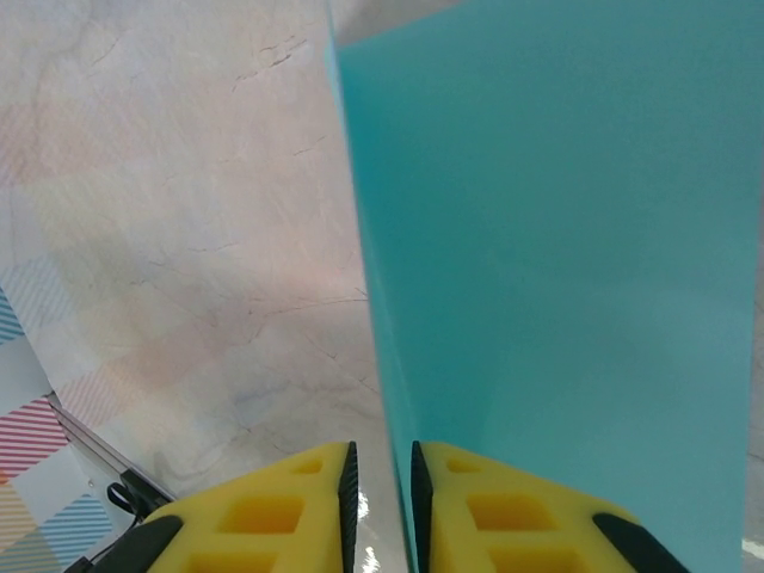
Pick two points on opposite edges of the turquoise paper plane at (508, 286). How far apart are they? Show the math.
Actual span: about 10.1 cm
Edges: (368, 286), (753, 286)
Apparent span = 753 - 368 = 385 px
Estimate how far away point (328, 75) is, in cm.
13.3
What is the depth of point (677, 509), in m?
0.122
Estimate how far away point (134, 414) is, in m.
0.398
